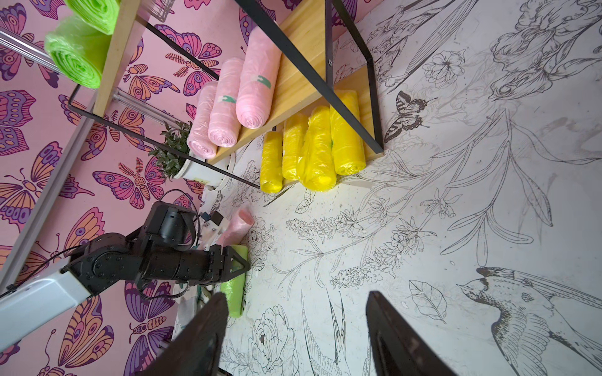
<question>Would the centre of the photo get closer to the green roll near (76,44) if the green roll near (76,44) were nudged slightly leftward?</question>
<answer>no</answer>
<question>Is the green roll near (76,44) inside a full-height crop that spans from the image's right edge to the gripper?</question>
<answer>no</answer>
<question>If someone said the yellow roll near (348,143) is farther from the camera than the green roll near (76,44), would they be wrong or right?</question>
<answer>right</answer>
<question>From the camera's angle, does the stray pink roll near (203,148) head right if it's pushed at the yellow roll near (348,143)?</question>
<answer>yes</answer>
<question>If the stray pink roll near (203,148) is the target, is a leftward correction in the camera view the wrong move?</question>
<answer>no</answer>
<question>Would the green roll near (76,44) have a smaller row number than the stray pink roll near (203,148) in an image array where row 0 is the top?</question>
<answer>yes</answer>
